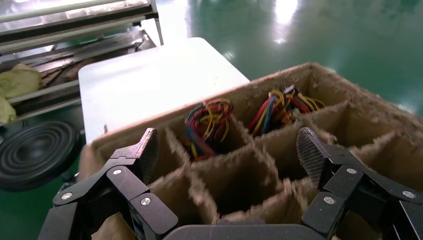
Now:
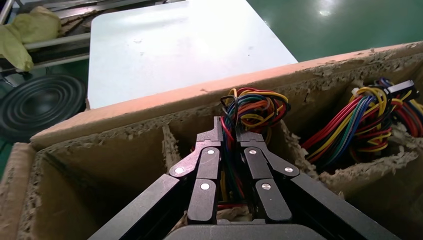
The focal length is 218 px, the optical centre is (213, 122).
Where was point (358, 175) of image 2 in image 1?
[274, 135]
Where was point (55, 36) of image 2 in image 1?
[37, 89]
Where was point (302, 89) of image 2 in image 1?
[242, 97]
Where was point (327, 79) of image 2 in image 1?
[256, 90]
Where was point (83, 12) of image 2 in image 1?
[61, 64]
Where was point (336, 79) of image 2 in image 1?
[261, 90]
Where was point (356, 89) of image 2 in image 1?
[270, 93]
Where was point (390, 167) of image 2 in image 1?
[289, 129]
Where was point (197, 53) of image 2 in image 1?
[173, 87]
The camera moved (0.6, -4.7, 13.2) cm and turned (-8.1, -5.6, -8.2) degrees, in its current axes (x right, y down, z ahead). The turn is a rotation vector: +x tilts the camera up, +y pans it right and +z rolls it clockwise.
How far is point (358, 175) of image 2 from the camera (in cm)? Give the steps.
Same point in image 1: (274, 135)
Lens distortion: small
Corrected for the turn = (274, 135) rotated by (8.1, 5.6, 8.2) degrees = (297, 115)
Shift in x = 297 - 358 = -61 px
Pixels from centre = 297 - 213 = 84 px
Depth = (focal length * move right - pixels from centre * move ahead) / shift = (218 * 0.6 - 84 * 13.2) / (-61) = (130.8 - 1108.8) / (-61) = -978 / (-61) = 16.0 cm
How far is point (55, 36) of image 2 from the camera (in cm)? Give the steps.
Same point in image 1: (37, 89)
Lens distortion: small
Corrected for the turn = (37, 89) rotated by (8.1, 5.6, 8.2) degrees = (72, 37)
Shift in x = 72 - 55 = 17 px
Pixels from centre = 72 - 213 = -141 px
Depth = (focal length * move right - pixels from centre * move ahead) / shift = (218 * 0.6 - (-141) * 13.2) / 17 = (130.8 - (-1861.2)) / 17 = 1992 / 17 = 117.2 cm
